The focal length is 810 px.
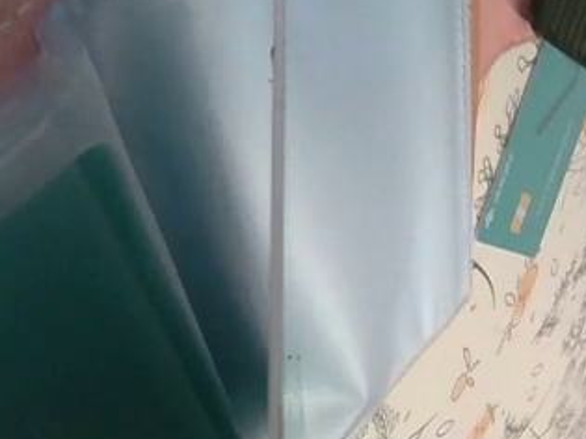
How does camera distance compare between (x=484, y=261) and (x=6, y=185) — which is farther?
(x=484, y=261)

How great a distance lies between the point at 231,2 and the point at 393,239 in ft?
0.19

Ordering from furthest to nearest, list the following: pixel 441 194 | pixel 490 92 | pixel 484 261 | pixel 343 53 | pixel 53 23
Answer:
pixel 484 261 → pixel 490 92 → pixel 441 194 → pixel 343 53 → pixel 53 23

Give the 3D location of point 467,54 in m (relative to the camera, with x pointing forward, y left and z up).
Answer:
(0.133, -0.028, 0.027)

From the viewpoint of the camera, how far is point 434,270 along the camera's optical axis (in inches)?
5.92

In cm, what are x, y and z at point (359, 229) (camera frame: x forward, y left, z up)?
(12.4, -1.0, -0.2)

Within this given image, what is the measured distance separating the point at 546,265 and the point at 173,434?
0.569 feet

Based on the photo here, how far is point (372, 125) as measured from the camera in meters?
0.12

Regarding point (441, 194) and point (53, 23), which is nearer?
point (53, 23)

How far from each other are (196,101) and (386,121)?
1.60 inches

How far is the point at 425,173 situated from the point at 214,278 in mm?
48

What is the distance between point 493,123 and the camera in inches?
7.14

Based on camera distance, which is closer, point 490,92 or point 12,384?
point 12,384

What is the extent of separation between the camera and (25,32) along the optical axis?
7.1 centimetres

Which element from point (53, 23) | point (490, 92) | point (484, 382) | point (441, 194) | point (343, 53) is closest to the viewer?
point (53, 23)

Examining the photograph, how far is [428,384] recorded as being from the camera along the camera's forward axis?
20.0 centimetres

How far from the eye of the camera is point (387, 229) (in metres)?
0.13

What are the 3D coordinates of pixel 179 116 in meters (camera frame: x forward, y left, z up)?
(0.087, 0.012, 0.011)

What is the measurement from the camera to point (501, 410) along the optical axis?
263mm

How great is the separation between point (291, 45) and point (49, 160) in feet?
0.12

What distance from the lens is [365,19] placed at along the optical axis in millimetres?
109

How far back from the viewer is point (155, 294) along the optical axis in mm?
95
